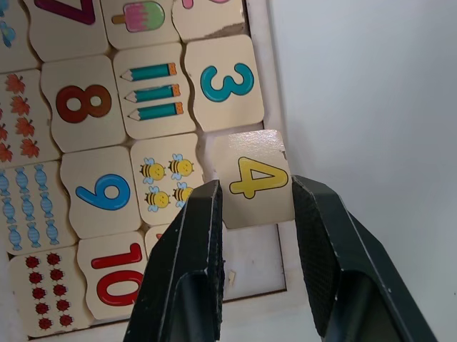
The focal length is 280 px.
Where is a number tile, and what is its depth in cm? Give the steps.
Location: (250, 162)
Edge pixels: (245, 133), (261, 225)
Size in the image = sqrt((261 - 245)^2 + (225 - 133)^2) = 93 px
True size ≈ 3.3 cm
Distance from the camera = focal length * true size / size in the image = 280 * 3.3 / 93 = 9.9 cm
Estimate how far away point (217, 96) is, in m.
0.112
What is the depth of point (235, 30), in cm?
11.0
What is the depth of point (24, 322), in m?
0.119
